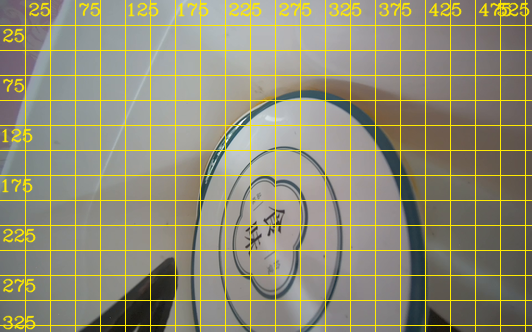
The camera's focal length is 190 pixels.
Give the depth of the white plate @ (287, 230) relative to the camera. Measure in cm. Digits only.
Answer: 12.0
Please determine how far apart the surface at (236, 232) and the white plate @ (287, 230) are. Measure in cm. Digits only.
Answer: 5.2
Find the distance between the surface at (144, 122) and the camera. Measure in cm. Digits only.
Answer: 15.9
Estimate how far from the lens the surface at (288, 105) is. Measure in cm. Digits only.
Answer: 13.9
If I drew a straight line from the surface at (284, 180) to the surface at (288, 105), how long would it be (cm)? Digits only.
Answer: 5.2
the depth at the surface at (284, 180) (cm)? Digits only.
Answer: 13.1
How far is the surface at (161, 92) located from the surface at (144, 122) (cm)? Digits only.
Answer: 2.8
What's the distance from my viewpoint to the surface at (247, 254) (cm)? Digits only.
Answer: 13.9
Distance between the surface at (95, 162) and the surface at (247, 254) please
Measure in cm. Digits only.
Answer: 13.8
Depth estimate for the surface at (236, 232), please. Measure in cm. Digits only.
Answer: 15.2
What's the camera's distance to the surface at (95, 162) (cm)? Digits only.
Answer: 14.9
